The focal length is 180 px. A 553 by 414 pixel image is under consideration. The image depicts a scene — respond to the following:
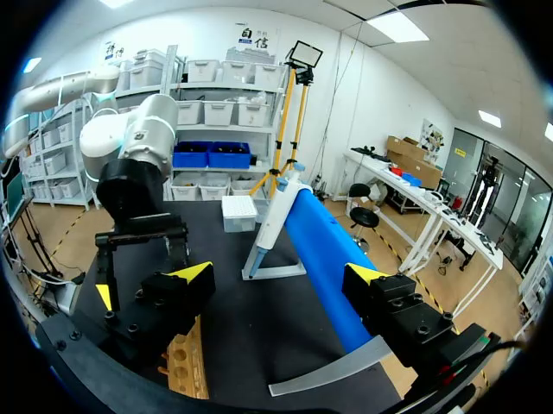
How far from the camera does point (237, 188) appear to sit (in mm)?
2069

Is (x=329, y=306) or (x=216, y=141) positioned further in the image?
(x=216, y=141)

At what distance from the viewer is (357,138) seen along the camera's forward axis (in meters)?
2.596

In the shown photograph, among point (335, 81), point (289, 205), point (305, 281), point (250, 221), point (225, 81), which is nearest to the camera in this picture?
point (289, 205)

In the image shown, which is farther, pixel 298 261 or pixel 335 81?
pixel 335 81

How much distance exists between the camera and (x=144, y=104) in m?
0.236

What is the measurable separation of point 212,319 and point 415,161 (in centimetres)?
321.5

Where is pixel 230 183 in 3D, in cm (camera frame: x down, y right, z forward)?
(-19.6, -54.0, 191.3)

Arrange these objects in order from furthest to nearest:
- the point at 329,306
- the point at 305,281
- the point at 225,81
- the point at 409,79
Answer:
the point at 409,79
the point at 225,81
the point at 305,281
the point at 329,306

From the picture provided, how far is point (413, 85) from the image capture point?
231.1 cm

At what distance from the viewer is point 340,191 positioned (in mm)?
2911

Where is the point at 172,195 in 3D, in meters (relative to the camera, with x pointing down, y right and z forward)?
(-0.067, -1.191, 1.764)

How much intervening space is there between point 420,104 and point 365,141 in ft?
6.082

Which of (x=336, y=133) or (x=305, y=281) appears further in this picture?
(x=336, y=133)

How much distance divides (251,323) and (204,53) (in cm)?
249.1

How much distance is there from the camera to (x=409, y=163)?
7.953 ft

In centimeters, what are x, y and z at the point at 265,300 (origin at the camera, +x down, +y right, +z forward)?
(22.1, -3.3, 36.3)

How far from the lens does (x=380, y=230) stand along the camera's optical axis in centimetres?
212.6

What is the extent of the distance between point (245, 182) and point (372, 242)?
5.424 ft

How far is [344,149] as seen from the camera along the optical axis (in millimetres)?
2634

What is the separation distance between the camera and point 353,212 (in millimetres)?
1679

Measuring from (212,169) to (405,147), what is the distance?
9.893 feet

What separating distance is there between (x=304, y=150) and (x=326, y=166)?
46.3cm
